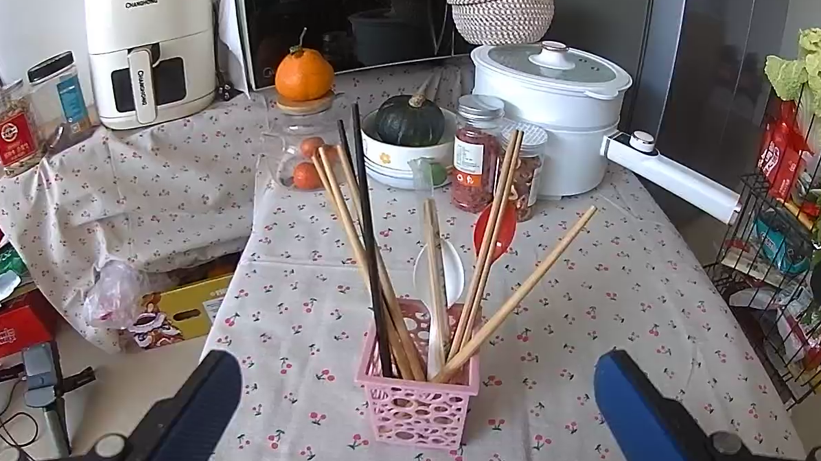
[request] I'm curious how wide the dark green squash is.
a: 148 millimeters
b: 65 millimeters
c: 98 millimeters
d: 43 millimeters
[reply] c
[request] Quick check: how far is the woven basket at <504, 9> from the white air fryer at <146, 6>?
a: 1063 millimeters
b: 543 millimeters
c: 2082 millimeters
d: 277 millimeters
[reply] b
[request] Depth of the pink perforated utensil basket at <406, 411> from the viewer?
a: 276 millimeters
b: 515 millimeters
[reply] a
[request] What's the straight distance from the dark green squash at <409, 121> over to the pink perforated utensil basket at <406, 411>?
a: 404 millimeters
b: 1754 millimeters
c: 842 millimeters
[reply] a
